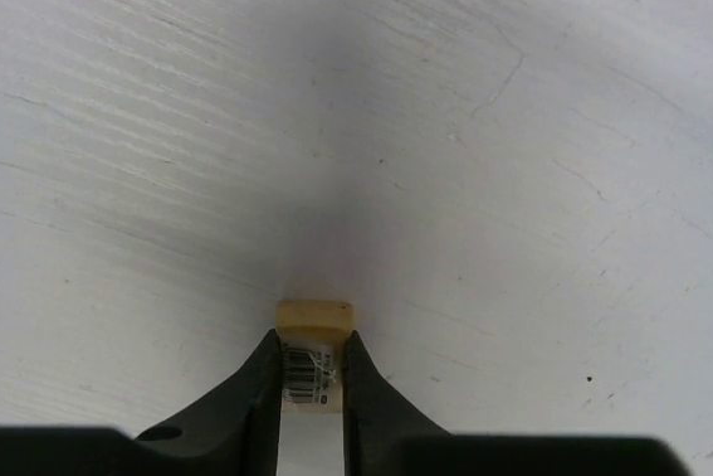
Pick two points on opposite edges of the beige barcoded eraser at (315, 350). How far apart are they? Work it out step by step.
True span ≈ 3.3 cm
Edges: (315, 300), (315, 412)
Apparent span = 412 - 300 = 112 px
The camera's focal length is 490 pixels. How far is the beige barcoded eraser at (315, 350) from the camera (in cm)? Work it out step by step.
Distance from the camera = focal length · true span / apparent span = 490 · 3.3 / 112 = 14.4 cm
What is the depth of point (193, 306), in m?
0.143
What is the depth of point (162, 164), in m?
0.120
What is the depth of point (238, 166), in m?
0.121
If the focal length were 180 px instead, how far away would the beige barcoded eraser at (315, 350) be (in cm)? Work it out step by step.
Distance from the camera = focal length · true span / apparent span = 180 · 3.3 / 112 = 5.3 cm
